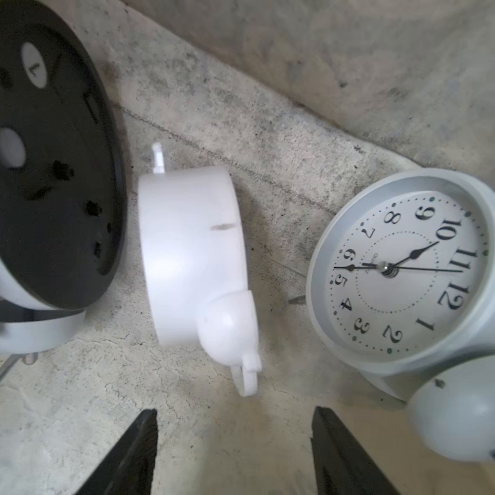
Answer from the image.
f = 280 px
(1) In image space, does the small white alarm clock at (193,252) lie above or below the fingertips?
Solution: above
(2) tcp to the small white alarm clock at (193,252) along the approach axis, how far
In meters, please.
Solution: about 0.036 meters
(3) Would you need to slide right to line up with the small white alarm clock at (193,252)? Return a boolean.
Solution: false
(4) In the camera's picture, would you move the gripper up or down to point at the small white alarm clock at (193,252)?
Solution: up
